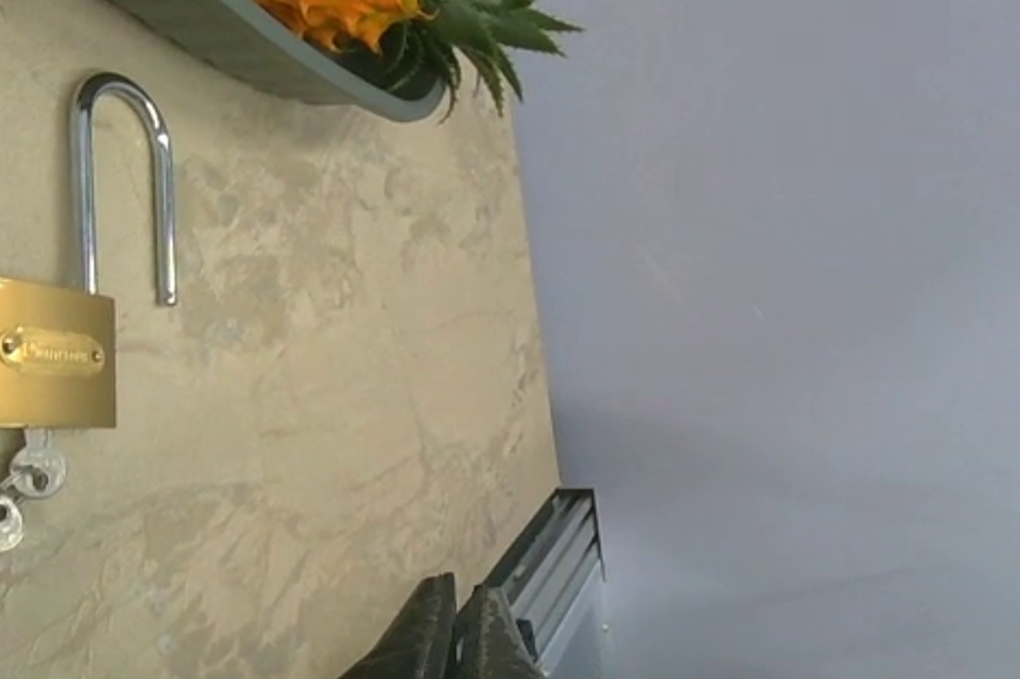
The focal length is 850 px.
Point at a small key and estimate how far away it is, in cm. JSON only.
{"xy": [38, 466], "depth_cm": 26.9}
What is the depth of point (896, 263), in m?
0.637
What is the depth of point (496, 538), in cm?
62.2
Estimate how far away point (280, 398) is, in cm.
39.2
